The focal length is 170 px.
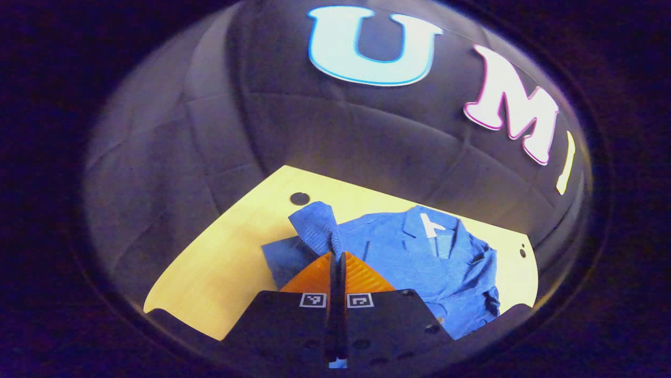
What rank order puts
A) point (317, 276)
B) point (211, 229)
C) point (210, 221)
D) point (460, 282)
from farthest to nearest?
1. point (210, 221)
2. point (211, 229)
3. point (460, 282)
4. point (317, 276)

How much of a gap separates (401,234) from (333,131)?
1.136 ft

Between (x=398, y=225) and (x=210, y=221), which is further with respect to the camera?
(x=210, y=221)

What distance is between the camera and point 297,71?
333 millimetres

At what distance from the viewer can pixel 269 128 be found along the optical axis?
1.604ft

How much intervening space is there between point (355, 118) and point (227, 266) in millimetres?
470

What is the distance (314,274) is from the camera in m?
0.104

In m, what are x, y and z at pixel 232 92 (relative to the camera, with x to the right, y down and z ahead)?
(-0.347, -0.374, 0.403)

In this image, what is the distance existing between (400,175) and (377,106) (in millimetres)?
227

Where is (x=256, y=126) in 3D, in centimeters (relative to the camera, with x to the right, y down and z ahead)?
(-26.8, -24.2, 49.6)

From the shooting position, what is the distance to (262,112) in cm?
45.1

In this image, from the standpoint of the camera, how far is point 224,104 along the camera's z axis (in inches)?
16.86

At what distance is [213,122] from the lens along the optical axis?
0.454 metres

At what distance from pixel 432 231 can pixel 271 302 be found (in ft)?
1.383

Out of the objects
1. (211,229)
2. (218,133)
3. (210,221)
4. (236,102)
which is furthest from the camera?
(210,221)

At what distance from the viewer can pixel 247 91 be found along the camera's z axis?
402mm

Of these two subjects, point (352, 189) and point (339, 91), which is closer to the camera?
point (339, 91)

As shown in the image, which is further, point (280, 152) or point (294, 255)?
point (280, 152)

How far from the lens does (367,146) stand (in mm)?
438

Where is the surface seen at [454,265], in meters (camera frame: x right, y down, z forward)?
(0.271, 0.195, 0.278)

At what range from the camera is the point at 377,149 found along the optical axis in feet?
1.426

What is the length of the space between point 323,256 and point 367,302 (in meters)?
0.074

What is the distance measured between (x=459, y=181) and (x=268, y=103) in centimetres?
62.8
